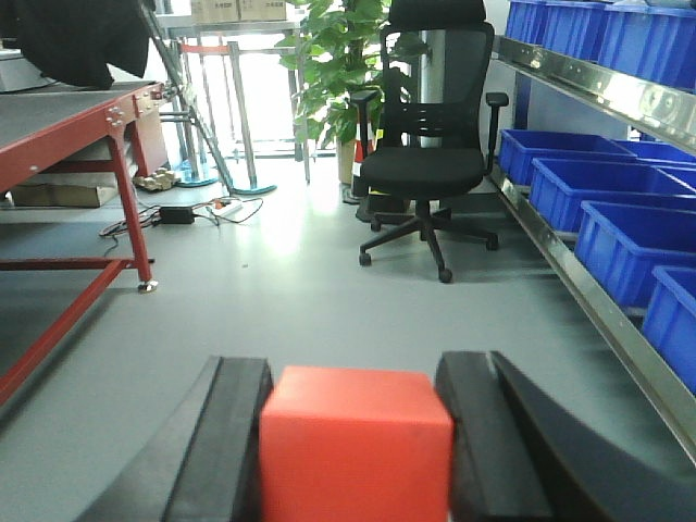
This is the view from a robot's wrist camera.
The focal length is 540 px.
Say whether the magnetic block near 357,439 sits closer to the lens than point 539,77 does. yes
camera to point 207,281 distance pls 226 centimeters
Estimate the true distance between point 257,29 and the magnetic block near 357,439. 317 centimeters
